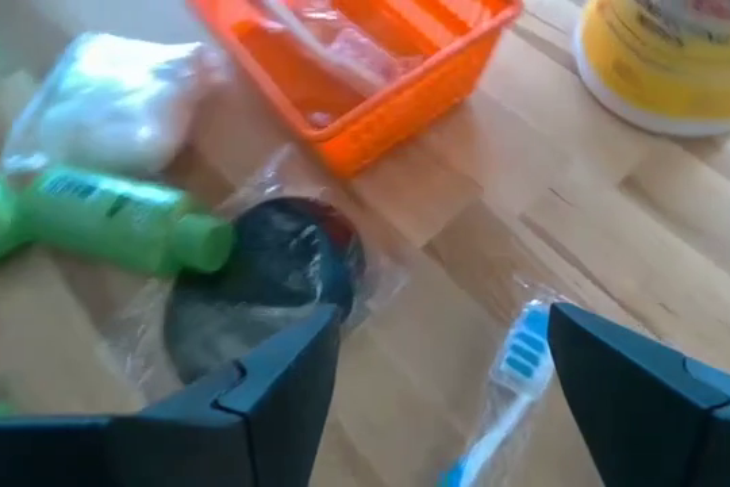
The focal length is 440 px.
**Question:** How deep is the small green bottle at [119, 218] relative to the fingertips, in the gripper's pointing direction? Give it in cm.
**Answer:** About 7.9 cm

**Question:** Which way must you shift to be aligned with the small green bottle at [119, 218]: left or right?
**Answer:** Left

**Question:** Vertical offset of the small green bottle at [119, 218] w.r.t. gripper axis, tool frame. Give it in cm.
**Answer:** 0.1 cm up

